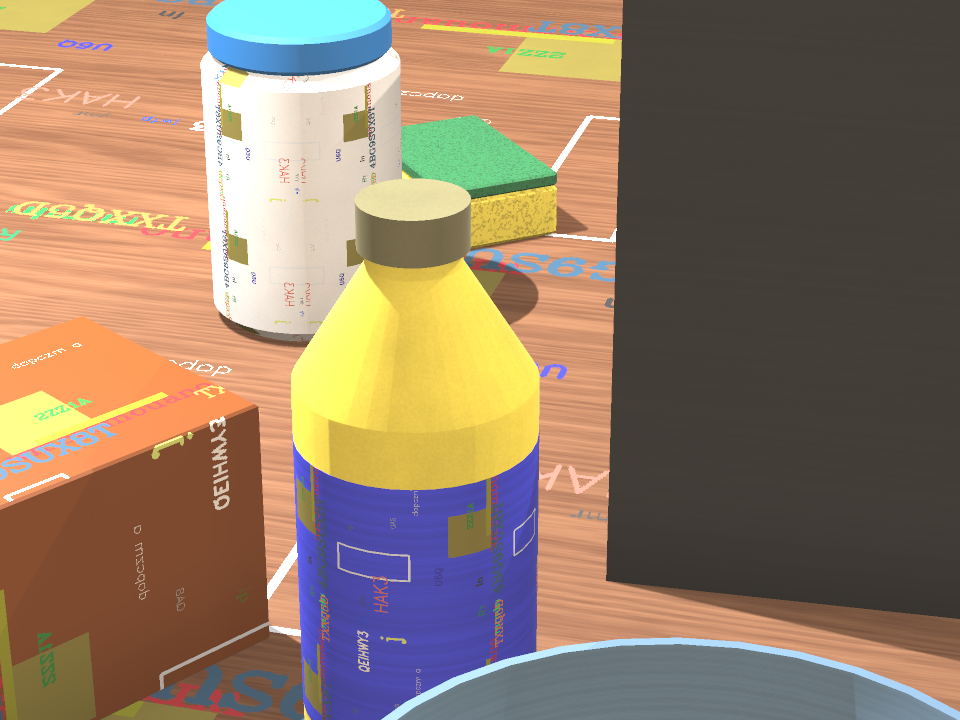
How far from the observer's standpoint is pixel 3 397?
25.75 inches

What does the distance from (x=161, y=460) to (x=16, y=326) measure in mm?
285

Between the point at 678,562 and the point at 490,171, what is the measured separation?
12.13 inches

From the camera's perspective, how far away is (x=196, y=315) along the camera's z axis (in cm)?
90.5

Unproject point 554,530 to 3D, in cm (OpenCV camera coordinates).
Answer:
(2.5, 5.8, 74.6)

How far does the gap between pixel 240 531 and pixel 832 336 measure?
0.187 metres

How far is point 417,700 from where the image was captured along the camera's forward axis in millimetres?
526

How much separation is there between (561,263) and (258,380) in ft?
0.547

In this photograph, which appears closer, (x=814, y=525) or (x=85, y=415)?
(x=85, y=415)

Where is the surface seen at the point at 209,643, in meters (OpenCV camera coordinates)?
(-0.082, 0.086, 0.667)

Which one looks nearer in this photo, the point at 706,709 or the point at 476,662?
the point at 706,709

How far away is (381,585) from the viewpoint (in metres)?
0.580

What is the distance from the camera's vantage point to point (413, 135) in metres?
1.014

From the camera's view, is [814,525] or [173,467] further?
[814,525]

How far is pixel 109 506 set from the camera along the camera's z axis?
0.622 metres

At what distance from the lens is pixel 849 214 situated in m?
0.647

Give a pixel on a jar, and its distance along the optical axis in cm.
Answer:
(294, 152), 84.2 cm

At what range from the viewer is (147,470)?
24.71 inches
